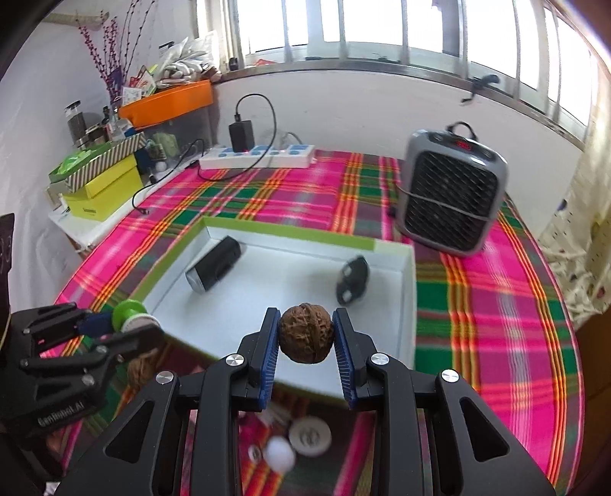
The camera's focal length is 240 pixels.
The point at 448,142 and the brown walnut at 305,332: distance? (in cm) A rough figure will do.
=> 21 cm or so.
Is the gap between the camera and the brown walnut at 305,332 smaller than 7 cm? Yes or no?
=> no
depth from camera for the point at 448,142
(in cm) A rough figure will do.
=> The depth is 17 cm.
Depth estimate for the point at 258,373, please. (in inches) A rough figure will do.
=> 3 in.
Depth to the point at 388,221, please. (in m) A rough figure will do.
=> Approximately 0.29 m.
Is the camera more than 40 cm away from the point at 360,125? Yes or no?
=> yes
